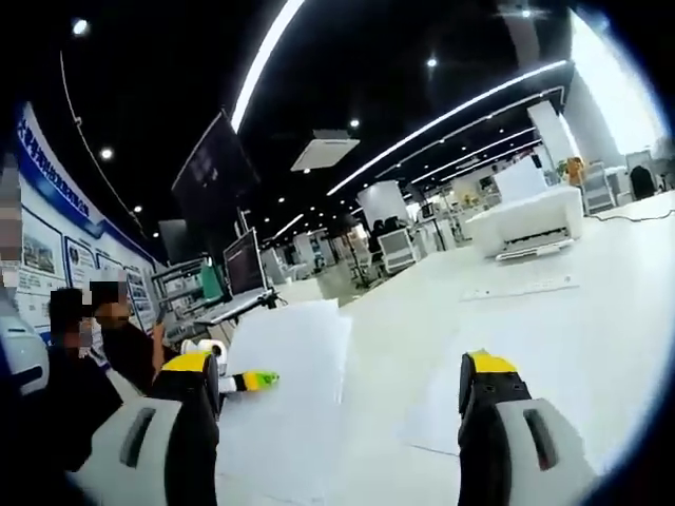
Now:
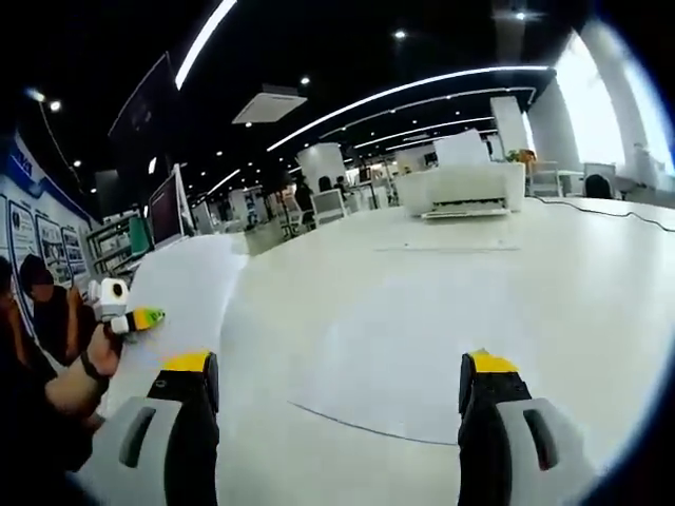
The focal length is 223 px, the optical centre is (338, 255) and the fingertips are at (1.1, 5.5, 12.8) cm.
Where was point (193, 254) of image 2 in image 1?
[301, 320]
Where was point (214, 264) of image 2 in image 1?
[322, 327]
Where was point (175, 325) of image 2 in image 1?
[286, 385]
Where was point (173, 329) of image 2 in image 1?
[283, 389]
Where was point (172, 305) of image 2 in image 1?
[283, 366]
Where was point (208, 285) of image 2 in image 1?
[322, 349]
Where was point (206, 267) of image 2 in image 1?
[313, 330]
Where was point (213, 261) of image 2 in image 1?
[321, 325]
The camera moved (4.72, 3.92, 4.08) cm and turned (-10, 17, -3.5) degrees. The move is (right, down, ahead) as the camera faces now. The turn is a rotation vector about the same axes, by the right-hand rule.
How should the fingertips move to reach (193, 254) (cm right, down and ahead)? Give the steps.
In image 1: (301, 320)
Lens distortion: too large to triangulate
Estimated depth ~ 27.0 cm
Right of the camera ~ -20.6 cm
Down from the camera ~ -0.2 cm
From the fingertips = (right, down, depth) - fingertips = (-20.6, -0.2, 27.0) - (1.1, 5.5, 12.8) = (-21.7, -5.7, 14.2) cm
Between the fingers? no
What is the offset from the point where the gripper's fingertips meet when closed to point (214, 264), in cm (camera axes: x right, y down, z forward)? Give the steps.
In image 1: (322, 327)
Lens distortion: too large to triangulate
Estimated depth ~ 26.3 cm
Right of the camera ~ -16.4 cm
Down from the camera ~ 1.1 cm
From the fingertips = (right, down, depth) - fingertips = (-16.4, 1.1, 26.3) - (1.1, 5.5, 12.8) = (-17.5, -4.4, 13.5) cm
Between the fingers? no
